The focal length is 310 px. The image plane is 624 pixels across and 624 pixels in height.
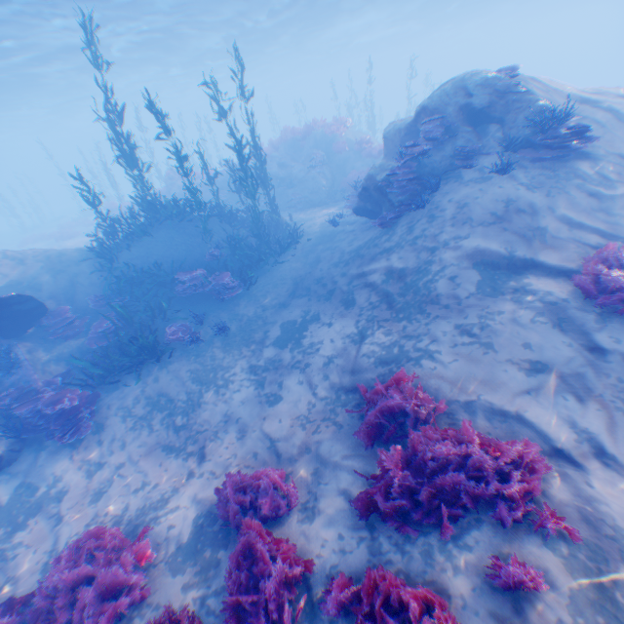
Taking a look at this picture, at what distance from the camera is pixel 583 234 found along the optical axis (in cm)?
717

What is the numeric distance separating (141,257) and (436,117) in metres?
11.6

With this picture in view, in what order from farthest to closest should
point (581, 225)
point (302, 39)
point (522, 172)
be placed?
point (302, 39)
point (522, 172)
point (581, 225)

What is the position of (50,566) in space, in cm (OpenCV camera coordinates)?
(-491, 479, 586)

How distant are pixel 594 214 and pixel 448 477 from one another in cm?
746

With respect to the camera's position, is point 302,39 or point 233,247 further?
point 302,39

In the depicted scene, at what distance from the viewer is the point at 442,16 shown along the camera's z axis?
131 ft

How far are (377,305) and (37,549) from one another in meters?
9.04

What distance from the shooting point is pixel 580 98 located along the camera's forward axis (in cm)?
958

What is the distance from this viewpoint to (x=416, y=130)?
39.5 ft

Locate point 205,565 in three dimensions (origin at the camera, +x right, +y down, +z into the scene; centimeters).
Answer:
(-166, 395, 485)

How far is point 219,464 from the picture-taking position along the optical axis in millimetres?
6922

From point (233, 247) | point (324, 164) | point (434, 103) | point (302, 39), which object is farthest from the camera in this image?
point (302, 39)

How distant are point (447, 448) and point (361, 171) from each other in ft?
58.3

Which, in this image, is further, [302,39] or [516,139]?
[302,39]

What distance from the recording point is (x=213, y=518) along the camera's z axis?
5676 millimetres

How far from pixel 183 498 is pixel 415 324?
6169 mm

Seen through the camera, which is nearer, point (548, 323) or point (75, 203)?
point (548, 323)

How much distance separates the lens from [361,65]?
2638 inches

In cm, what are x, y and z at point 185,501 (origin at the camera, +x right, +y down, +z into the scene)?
(-253, 381, 626)

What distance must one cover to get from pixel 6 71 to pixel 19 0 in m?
13.5

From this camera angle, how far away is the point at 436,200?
911 cm

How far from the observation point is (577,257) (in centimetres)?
680
